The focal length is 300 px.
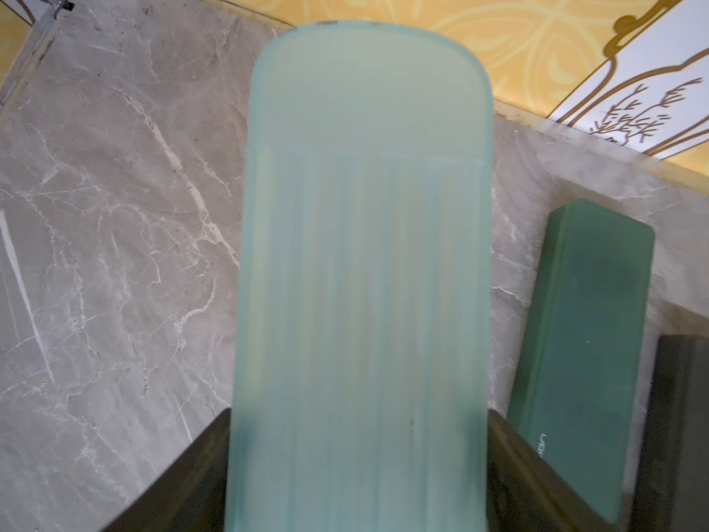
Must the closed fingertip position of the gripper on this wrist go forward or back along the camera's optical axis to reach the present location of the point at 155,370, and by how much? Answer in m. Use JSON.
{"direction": "forward", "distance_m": 0.107}

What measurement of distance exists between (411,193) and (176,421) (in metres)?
0.212

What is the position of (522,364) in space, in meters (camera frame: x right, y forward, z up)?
(0.123, 0.220, -0.067)

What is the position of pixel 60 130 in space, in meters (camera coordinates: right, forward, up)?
(-0.221, 0.220, 0.095)

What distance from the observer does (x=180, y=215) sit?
220 mm

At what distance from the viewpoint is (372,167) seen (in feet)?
0.281

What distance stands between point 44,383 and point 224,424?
201 mm

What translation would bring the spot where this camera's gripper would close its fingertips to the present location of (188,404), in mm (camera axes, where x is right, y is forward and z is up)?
(-112, 106, -39)

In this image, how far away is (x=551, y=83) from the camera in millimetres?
248

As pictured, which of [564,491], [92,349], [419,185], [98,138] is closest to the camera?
[564,491]

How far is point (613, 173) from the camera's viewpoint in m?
0.259

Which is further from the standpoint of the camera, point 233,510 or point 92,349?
point 92,349

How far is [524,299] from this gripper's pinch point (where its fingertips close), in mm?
195

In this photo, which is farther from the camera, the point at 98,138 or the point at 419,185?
the point at 98,138

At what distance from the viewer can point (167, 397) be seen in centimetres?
20.2

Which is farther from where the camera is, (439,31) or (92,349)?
(439,31)

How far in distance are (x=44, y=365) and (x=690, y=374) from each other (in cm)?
44.6

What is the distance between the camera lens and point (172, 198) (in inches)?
8.70

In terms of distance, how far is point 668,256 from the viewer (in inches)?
9.93

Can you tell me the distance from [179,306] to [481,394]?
20.4cm

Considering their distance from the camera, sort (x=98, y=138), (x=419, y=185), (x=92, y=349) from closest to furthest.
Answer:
(x=419, y=185) < (x=92, y=349) < (x=98, y=138)

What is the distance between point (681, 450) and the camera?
206 millimetres

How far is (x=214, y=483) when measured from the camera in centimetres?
7.7

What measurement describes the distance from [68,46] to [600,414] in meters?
0.470

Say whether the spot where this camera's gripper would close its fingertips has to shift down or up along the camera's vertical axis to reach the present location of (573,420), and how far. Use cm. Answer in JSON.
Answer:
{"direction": "down", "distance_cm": 4.9}

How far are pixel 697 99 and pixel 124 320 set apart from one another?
0.452 metres

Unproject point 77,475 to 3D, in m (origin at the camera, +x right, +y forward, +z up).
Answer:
(-0.175, 0.191, -0.124)
